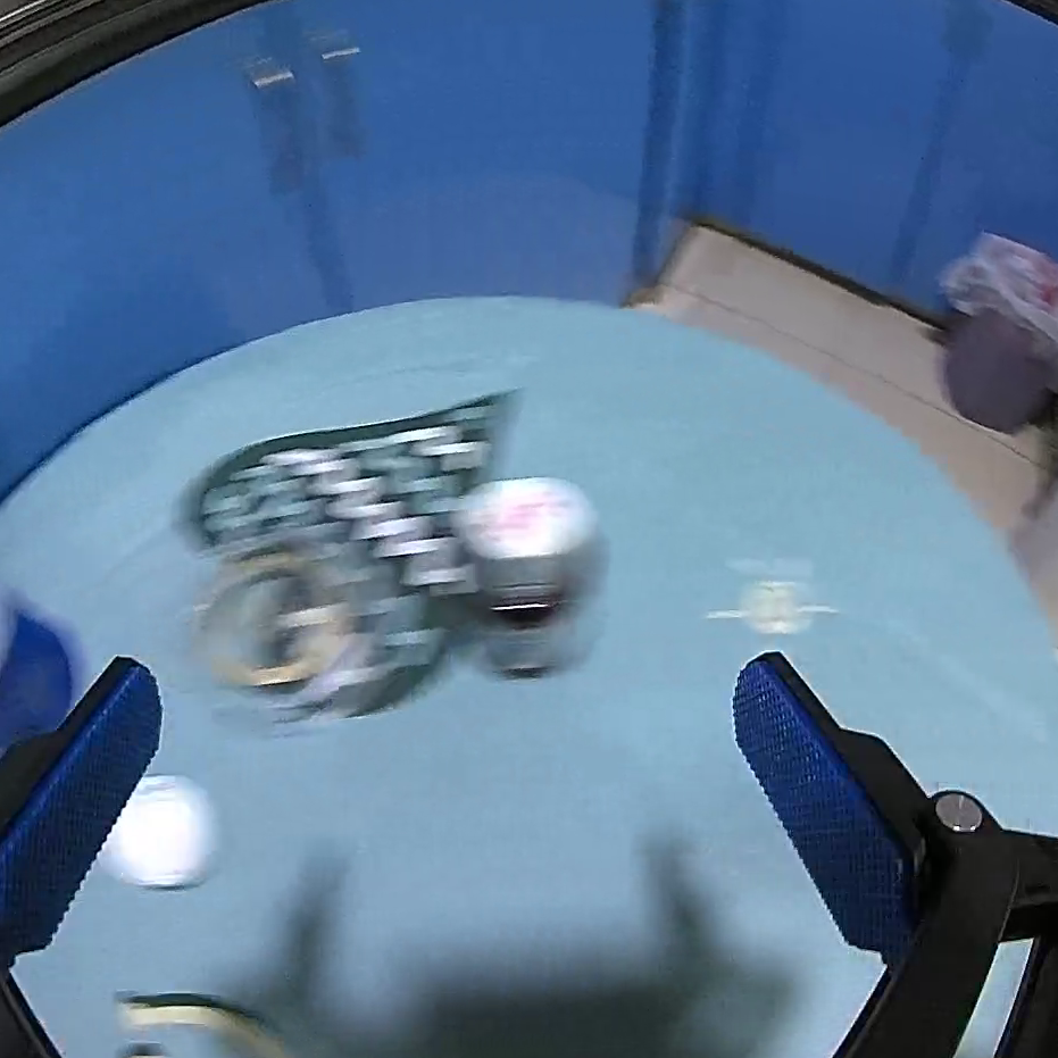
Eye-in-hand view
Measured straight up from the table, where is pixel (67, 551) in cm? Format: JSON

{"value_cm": 0.0}

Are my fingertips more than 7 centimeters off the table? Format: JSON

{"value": true}

